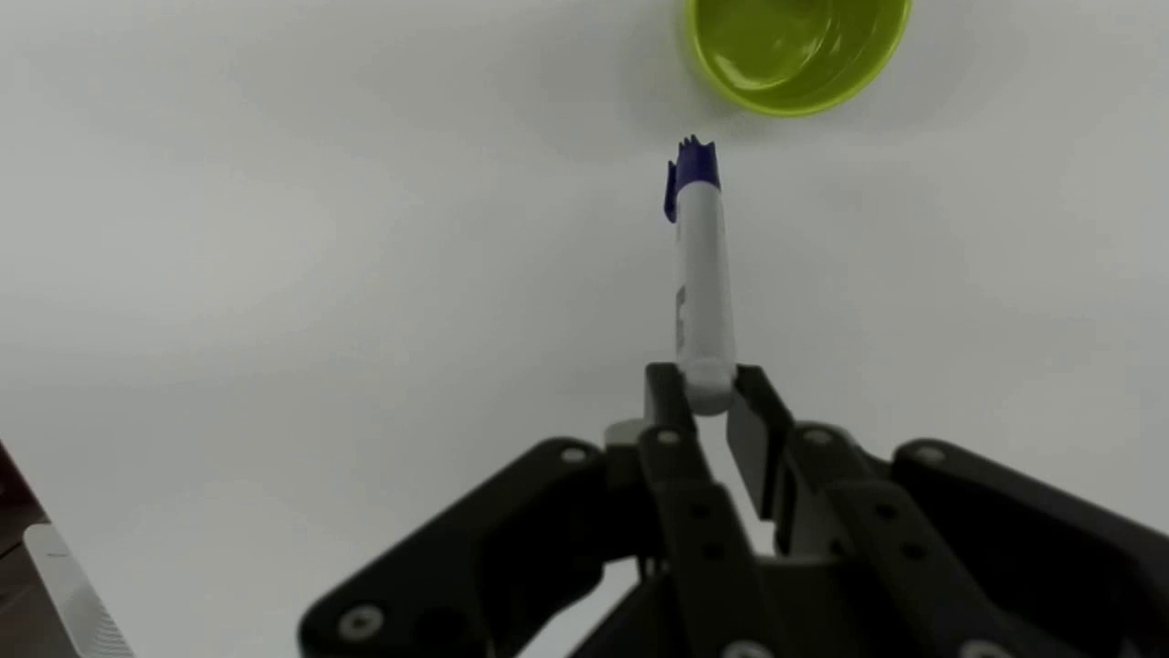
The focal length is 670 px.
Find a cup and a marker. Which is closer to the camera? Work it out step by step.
Cup: at (789, 53), depth: about 34.1 cm
Marker: at (704, 330), depth: about 17.1 cm
Comparison: 17.1 < 34.1
Closer to the camera: marker
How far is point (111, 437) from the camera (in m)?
0.470
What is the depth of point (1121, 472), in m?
0.441
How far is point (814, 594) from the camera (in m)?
0.091
